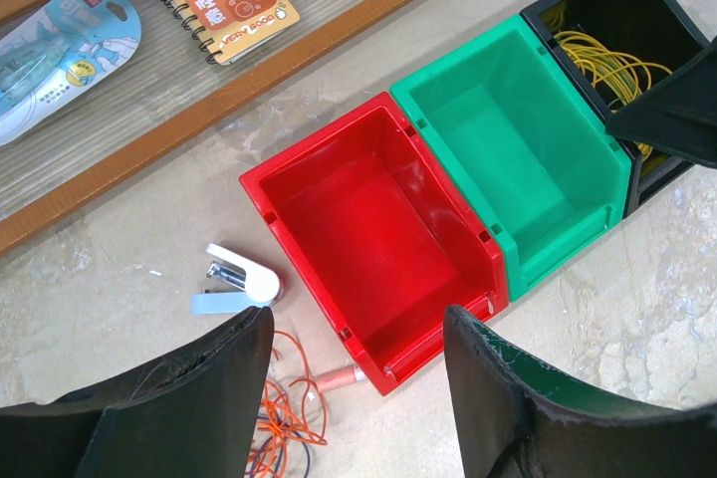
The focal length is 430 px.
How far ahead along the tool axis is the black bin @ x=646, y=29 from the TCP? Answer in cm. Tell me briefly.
Estimated 29.1 cm.
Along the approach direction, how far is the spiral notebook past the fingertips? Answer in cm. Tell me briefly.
28.5 cm or so.
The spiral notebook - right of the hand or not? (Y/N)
N
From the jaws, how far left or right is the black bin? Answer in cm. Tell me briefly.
Roughly 23.3 cm right for the black bin.
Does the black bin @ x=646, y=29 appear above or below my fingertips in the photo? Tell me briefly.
In the photo, the black bin @ x=646, y=29 is above the fingertips.
